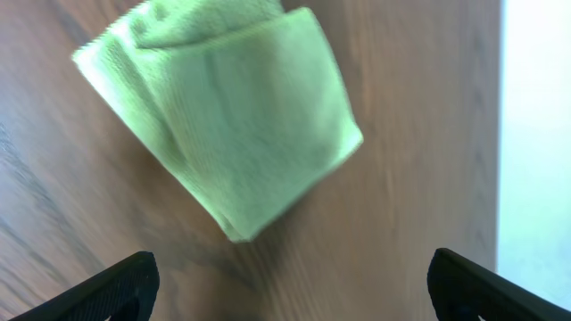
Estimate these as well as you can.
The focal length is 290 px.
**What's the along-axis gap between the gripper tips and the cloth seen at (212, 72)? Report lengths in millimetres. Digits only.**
89

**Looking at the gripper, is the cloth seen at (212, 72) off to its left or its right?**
left

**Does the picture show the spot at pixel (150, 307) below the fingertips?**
yes

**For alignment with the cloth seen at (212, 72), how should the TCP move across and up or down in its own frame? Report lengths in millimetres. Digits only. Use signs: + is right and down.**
(-40, -47)

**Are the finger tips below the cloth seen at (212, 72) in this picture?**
yes

